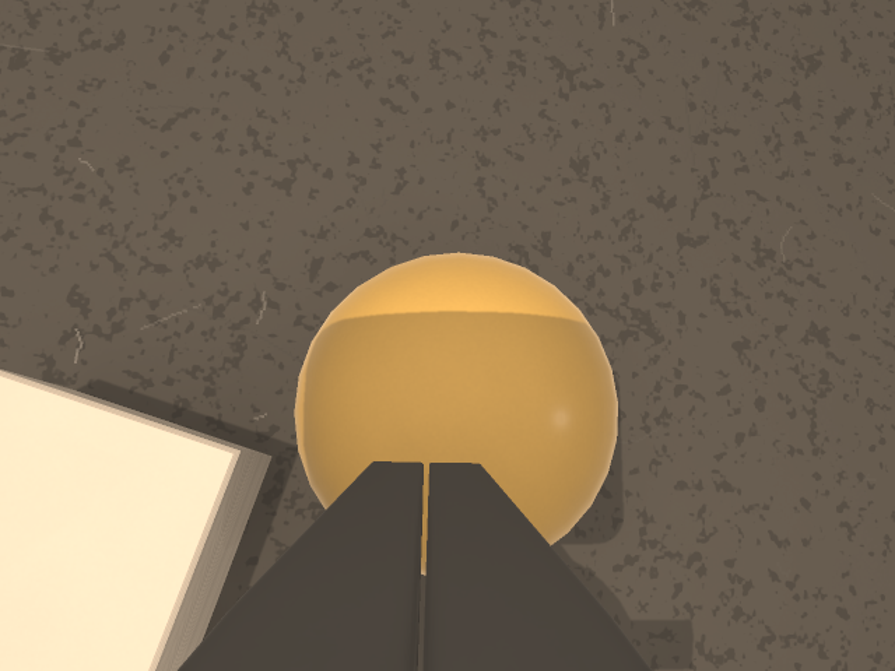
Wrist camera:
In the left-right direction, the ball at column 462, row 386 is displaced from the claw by 0.006 m to the right.
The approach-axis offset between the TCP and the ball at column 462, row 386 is 0.017 m.
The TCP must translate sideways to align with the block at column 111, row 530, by 0.055 m to the left.
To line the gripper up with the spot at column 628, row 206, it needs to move 0.054 m to the right.
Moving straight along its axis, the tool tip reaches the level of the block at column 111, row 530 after 0.006 m.
